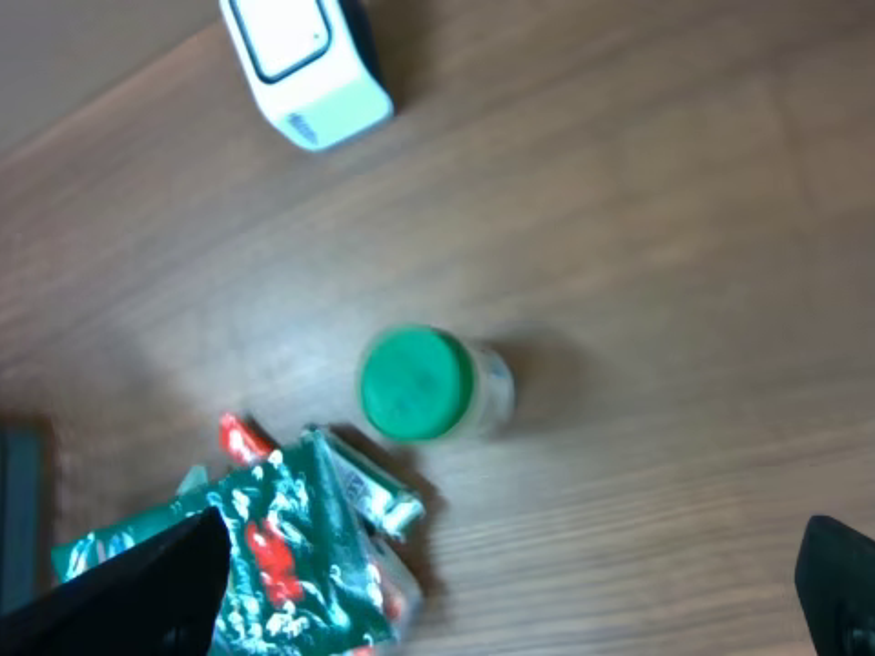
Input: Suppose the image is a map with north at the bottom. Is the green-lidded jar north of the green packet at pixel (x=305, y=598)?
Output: No
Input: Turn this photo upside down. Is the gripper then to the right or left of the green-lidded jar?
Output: Left
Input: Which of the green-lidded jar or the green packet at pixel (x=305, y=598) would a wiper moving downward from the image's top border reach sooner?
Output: The green-lidded jar
